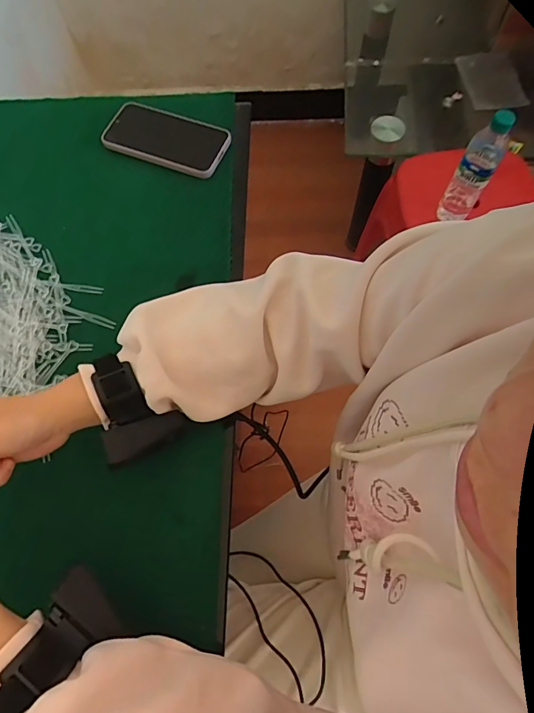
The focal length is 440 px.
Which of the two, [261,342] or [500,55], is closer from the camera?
[261,342]

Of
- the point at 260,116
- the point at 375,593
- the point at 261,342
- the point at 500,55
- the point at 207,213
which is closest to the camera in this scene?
the point at 375,593

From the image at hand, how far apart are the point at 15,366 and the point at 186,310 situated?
0.209 m

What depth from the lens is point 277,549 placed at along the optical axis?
1.965ft

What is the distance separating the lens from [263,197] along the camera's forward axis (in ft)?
4.911

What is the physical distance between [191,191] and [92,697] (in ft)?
1.598

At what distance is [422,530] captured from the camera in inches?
11.69

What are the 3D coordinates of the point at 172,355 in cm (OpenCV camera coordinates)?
(-8.4, -0.1, 38.9)

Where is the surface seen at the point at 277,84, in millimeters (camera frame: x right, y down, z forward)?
(33, -900, 1450)

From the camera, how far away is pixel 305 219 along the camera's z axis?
4.812 feet

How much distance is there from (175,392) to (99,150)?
0.376 m

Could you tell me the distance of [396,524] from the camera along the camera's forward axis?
1.031 ft

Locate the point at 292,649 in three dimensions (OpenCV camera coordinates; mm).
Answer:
(28, 324, 484)

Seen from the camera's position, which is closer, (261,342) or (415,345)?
(415,345)

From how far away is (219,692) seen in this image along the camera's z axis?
13.02 inches

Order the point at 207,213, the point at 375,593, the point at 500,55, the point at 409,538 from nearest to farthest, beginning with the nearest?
1. the point at 409,538
2. the point at 375,593
3. the point at 207,213
4. the point at 500,55

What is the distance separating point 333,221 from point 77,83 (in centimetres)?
95.6

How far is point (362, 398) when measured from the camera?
38.5 centimetres

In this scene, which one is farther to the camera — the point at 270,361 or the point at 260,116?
the point at 260,116

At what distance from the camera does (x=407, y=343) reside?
0.307 m

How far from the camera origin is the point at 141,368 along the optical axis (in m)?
0.376

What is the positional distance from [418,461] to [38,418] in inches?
11.54

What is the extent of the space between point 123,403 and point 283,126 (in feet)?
4.740
